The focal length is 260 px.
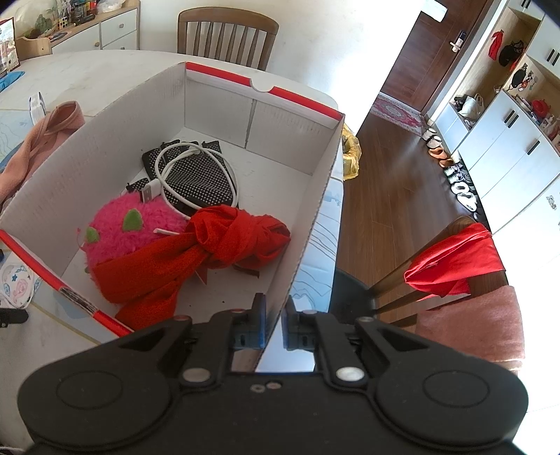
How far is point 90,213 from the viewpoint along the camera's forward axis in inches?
8.70

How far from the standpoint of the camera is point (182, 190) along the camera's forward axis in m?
0.27

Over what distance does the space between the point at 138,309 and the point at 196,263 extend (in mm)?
62

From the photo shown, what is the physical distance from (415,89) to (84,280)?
325.8 centimetres

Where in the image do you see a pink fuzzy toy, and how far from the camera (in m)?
[126, 228], 0.167 m

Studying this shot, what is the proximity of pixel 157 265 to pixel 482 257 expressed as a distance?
18.67 inches

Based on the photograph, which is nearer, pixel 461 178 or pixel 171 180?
pixel 171 180

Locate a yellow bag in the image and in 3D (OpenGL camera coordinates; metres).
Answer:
(352, 154), at (0.378, 0.415, -1.203)

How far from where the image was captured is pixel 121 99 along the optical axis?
7.73 inches

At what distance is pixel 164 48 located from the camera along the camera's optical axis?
1011 mm

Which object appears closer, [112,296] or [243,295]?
[112,296]

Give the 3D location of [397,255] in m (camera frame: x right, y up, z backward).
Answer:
(0.667, -0.090, -1.315)

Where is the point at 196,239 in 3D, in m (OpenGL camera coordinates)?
(-0.056, 0.000, -0.179)

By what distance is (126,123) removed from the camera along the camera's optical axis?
0.725ft

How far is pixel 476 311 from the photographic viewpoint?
0.32m

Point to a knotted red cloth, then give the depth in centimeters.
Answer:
(217,245), 18.5 centimeters

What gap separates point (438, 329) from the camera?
37.8 cm

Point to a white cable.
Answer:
(166, 171)

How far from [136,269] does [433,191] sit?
6.899ft

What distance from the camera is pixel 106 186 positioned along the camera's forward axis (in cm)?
23.3

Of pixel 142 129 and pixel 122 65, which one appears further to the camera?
pixel 122 65
